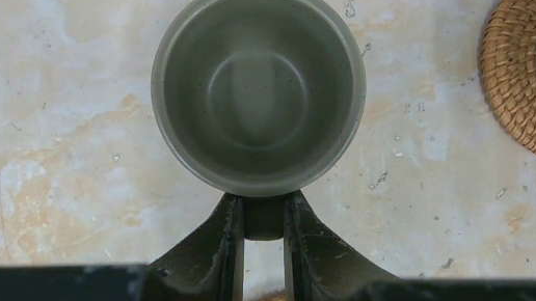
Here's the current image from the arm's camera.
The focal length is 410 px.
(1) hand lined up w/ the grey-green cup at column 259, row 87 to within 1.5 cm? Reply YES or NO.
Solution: NO.
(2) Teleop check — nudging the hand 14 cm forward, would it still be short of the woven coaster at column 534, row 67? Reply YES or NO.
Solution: NO.
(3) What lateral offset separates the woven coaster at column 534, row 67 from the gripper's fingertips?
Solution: Right 12.7 cm.
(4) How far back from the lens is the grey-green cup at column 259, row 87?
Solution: Approx. 15.0 cm.
